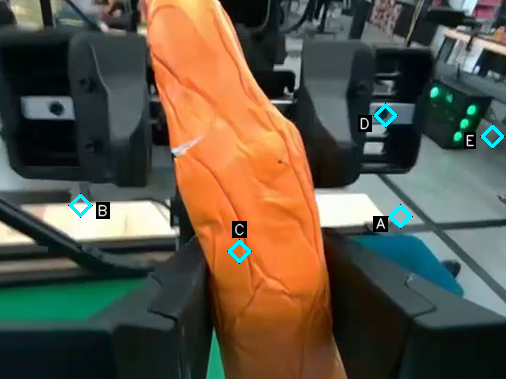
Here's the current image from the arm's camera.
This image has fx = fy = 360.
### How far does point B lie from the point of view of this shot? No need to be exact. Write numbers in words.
twenty-five inches

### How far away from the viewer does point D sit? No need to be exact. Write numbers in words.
seven inches

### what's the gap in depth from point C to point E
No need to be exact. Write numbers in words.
one hundred forty-two inches

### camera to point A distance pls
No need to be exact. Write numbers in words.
ninety-one inches

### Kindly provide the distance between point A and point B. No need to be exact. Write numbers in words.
eighty-two inches

